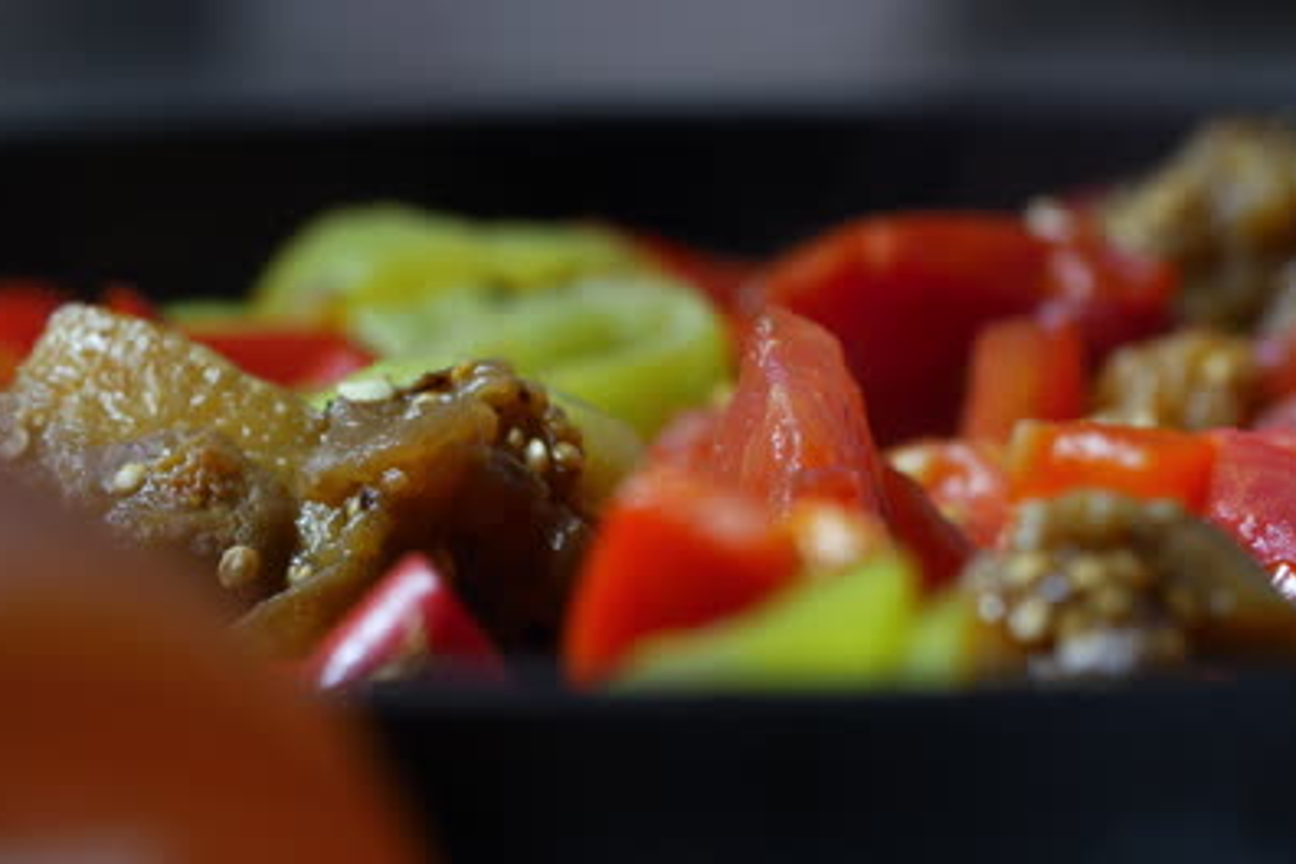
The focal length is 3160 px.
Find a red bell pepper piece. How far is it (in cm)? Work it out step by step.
Pixel: (950, 299)
Edge pixels: (751, 312), (1173, 279)
Size in the image = √((1173 − 751)² + (312 − 279)²) = 423 px
Real size ≈ 3.9 cm
Distance from the camera = focal length × real size / size in the image = 3160 × 3.9 / 423 = 29.1 cm
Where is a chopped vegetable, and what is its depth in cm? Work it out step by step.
Pixel: (423, 260)
Edge pixels: (263, 276), (626, 243)
Size in the image = √((626 − 263)² + (276 − 243)²) = 364 px
Real size ≈ 3.9 cm
Distance from the camera = focal length × real size / size in the image = 3160 × 3.9 / 364 = 33.9 cm
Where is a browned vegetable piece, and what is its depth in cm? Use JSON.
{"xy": [299, 472], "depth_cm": 22.3}
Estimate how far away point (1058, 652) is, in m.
0.19
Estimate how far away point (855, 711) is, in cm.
17.4
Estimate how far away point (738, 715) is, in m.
0.17
